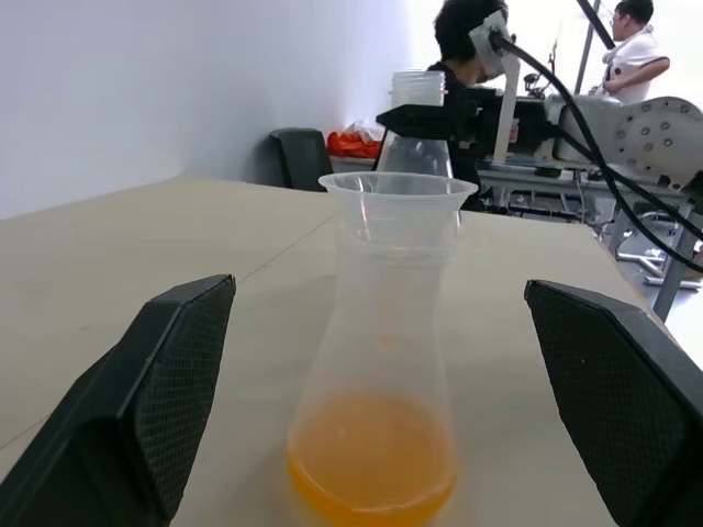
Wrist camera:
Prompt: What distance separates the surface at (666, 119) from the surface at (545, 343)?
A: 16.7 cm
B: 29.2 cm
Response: B

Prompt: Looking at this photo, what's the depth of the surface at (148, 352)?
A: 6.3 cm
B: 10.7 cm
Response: A

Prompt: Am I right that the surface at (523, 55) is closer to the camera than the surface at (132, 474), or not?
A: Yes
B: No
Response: B

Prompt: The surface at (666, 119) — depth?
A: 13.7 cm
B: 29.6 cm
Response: B

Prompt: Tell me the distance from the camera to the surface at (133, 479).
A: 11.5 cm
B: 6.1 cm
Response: B

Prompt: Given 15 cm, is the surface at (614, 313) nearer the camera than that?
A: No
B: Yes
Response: B

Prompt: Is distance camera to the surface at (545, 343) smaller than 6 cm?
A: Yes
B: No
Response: B

